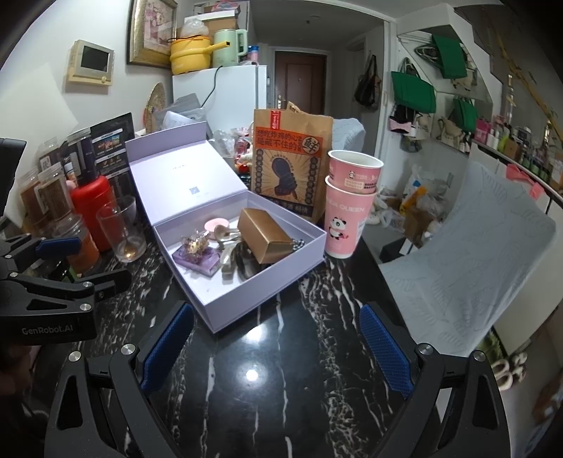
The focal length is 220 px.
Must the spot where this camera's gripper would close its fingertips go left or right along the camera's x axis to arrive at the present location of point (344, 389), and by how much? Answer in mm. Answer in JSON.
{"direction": "right", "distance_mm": 76}

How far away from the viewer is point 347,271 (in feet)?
1.17

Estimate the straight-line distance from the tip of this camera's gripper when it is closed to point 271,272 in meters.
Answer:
0.15

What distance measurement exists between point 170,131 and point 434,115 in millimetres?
2347

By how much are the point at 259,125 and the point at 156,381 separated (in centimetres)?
42.3

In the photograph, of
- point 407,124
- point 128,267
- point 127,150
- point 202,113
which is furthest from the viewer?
point 407,124

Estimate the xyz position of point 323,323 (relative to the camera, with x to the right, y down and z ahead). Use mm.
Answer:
(63, 112, 276)

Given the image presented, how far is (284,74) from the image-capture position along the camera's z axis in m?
2.98

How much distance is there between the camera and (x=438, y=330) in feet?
1.63

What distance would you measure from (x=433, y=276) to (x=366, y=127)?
204.1cm

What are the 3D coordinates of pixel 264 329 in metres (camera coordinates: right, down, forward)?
(-0.017, 0.116, 0.268)

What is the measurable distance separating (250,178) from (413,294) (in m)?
0.68

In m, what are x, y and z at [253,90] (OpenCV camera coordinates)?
(-0.125, -0.778, 0.924)

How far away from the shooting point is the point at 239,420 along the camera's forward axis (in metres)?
0.17

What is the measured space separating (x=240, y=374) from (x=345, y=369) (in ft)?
0.41

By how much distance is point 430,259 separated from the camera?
0.66m

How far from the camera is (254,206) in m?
0.47

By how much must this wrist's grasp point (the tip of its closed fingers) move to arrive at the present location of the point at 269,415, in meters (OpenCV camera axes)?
(-0.009, 0.150, 0.046)

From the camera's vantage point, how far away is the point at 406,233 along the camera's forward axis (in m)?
1.65

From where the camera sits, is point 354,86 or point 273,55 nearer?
point 354,86

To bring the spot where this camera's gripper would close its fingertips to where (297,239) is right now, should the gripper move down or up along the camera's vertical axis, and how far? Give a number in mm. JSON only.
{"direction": "up", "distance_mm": 40}

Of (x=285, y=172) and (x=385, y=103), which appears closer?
(x=285, y=172)

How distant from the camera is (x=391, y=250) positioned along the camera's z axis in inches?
52.94

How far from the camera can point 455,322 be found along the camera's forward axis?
0.49 metres

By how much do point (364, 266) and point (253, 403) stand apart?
28.8cm

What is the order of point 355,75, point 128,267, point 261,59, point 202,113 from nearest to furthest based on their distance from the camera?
point 128,267 → point 202,113 → point 355,75 → point 261,59

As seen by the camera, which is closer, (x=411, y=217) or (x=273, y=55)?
(x=411, y=217)
